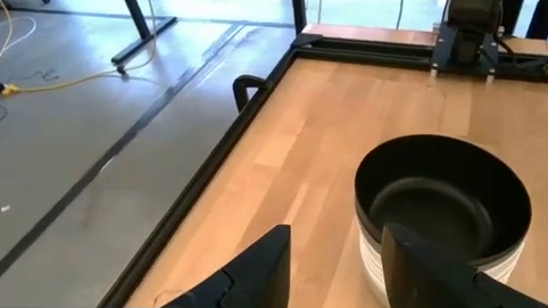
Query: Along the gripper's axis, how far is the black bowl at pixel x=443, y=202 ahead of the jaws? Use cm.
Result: About 26.2 centimetres.
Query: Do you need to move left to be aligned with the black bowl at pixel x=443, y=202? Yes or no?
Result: No.
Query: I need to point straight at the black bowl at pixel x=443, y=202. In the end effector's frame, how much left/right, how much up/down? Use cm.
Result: Right by 13.7 centimetres / down by 10.2 centimetres.
